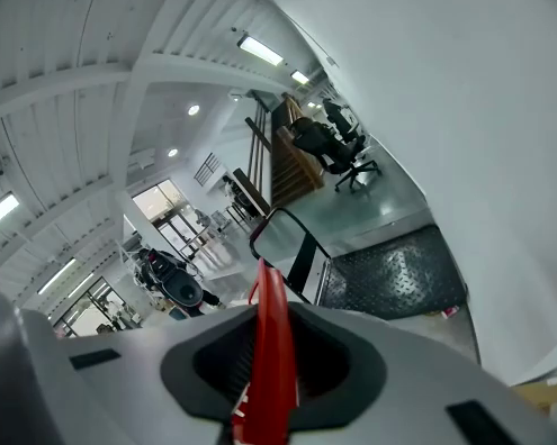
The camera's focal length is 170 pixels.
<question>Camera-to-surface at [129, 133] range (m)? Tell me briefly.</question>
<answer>Looks like 1.65 m.</answer>
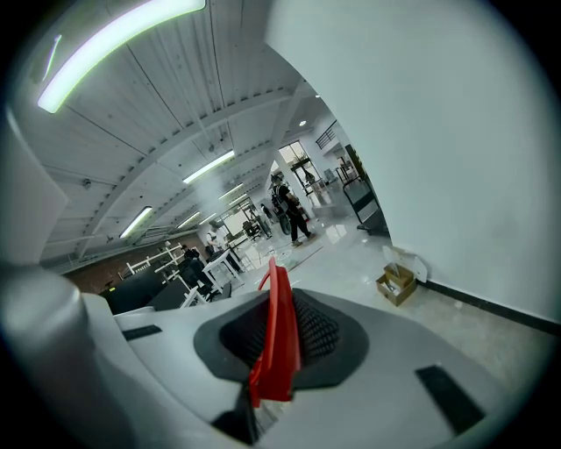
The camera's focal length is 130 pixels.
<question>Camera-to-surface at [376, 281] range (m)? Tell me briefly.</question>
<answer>Looks like 0.99 m.</answer>
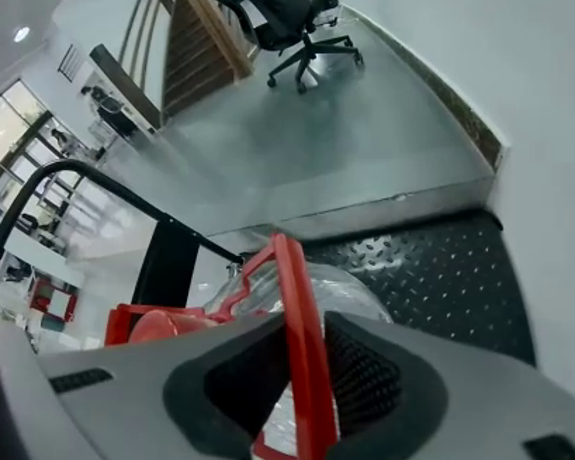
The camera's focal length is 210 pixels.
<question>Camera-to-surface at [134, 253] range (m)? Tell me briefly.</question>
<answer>Looks like 1.24 m.</answer>
